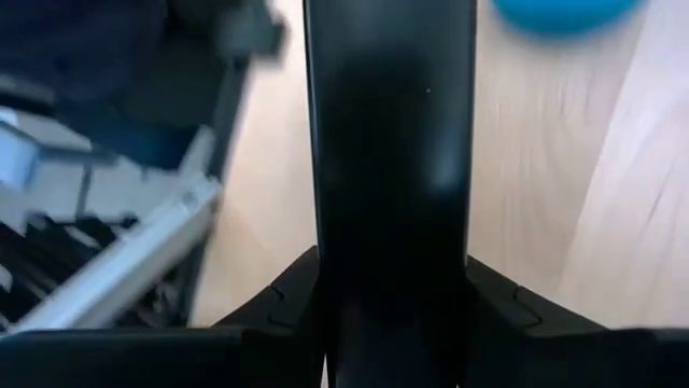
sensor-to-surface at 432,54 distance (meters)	0.064
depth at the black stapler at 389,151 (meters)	0.069
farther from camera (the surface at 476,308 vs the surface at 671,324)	surface at 671,324
